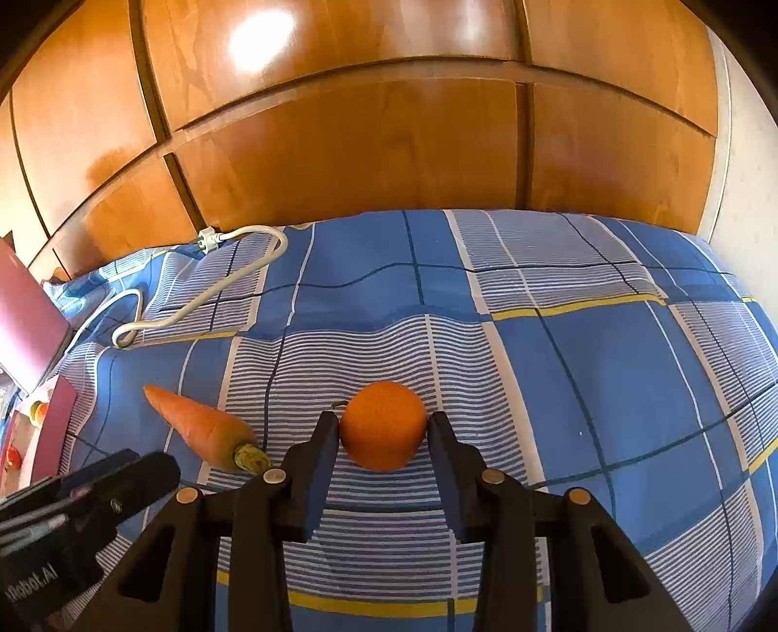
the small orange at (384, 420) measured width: 3.3 centimeters.
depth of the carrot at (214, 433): 12.5 centimeters.
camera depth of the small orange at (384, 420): 11.1 centimeters.
